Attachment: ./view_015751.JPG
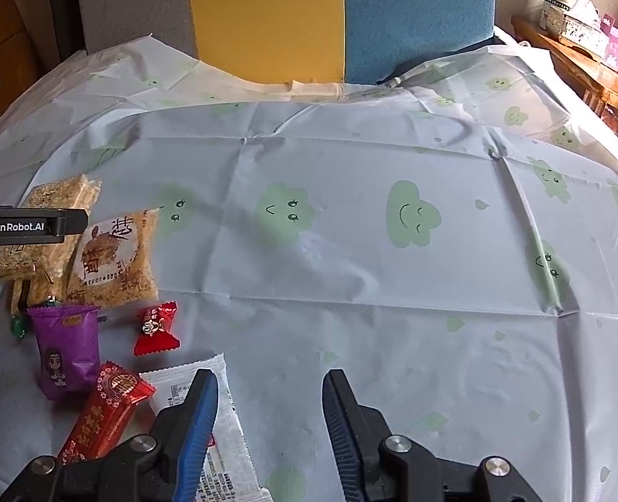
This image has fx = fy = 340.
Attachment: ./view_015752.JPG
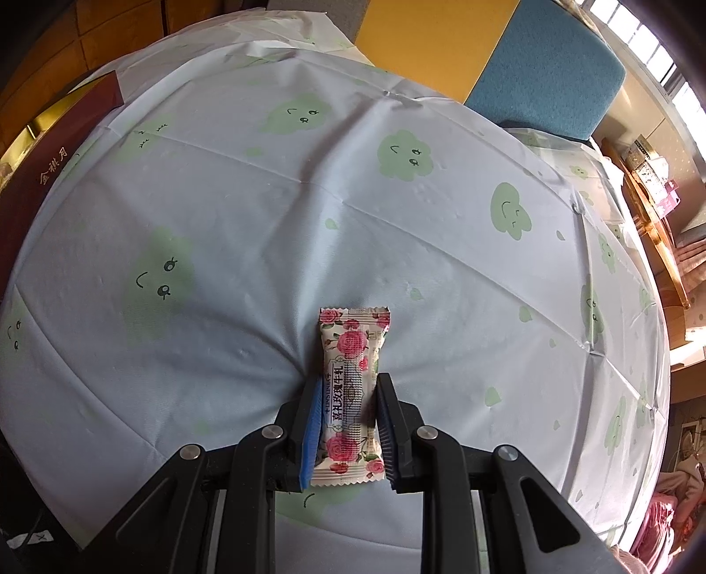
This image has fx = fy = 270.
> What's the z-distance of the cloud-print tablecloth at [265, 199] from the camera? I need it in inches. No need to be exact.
6
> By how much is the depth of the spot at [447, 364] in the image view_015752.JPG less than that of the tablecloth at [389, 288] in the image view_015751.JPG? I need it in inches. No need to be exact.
3
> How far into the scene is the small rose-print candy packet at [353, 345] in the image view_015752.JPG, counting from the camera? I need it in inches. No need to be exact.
5
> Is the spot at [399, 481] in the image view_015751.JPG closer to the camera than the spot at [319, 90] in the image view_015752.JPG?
yes
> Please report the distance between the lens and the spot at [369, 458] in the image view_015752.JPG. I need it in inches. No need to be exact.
4
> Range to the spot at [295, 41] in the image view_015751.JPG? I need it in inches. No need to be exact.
29
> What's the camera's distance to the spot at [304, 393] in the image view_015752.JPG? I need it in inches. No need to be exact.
4
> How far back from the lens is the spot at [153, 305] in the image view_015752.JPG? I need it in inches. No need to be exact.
4
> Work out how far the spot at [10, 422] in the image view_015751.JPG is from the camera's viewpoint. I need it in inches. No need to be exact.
6
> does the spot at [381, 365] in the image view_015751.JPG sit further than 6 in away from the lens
yes
